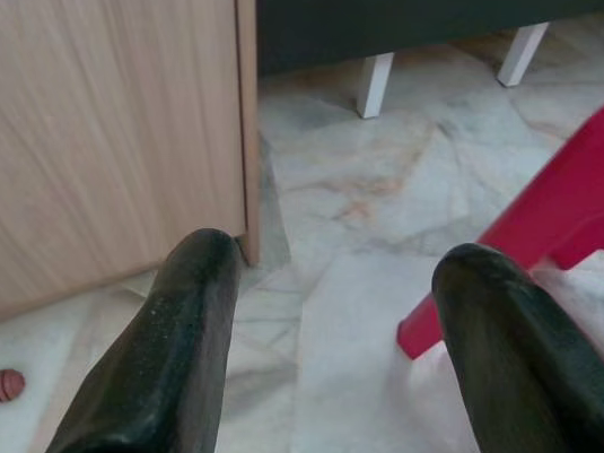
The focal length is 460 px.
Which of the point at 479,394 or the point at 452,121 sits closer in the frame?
the point at 479,394

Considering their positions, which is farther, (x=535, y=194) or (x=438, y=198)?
(x=438, y=198)

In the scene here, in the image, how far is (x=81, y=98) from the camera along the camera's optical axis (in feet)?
1.319

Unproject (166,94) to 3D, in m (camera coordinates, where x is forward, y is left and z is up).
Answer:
(0.436, 0.127, 0.124)

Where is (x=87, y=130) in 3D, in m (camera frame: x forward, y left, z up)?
(0.427, 0.198, 0.088)

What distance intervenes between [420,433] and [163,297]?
62.3cm

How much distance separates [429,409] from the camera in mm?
624

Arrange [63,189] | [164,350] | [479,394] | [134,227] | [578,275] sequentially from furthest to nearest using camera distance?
[578,275] → [134,227] → [63,189] → [479,394] → [164,350]

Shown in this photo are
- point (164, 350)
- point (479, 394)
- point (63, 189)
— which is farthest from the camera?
point (63, 189)

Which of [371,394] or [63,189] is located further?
[371,394]

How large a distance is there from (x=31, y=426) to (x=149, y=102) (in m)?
0.446

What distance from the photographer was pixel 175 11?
38.2cm

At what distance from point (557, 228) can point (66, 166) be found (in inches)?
18.12

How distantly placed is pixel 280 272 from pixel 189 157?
0.979ft

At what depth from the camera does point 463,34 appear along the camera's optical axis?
801mm

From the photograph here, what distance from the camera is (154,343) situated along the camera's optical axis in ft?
0.203

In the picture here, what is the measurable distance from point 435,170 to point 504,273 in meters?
0.871

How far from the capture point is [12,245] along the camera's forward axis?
0.490 metres

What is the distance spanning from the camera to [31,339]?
0.642 meters

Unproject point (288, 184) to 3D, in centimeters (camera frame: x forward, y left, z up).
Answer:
(86.0, 2.4, 7.7)

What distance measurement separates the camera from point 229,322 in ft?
0.313

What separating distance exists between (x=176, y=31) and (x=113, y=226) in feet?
0.805

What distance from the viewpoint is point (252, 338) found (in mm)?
675
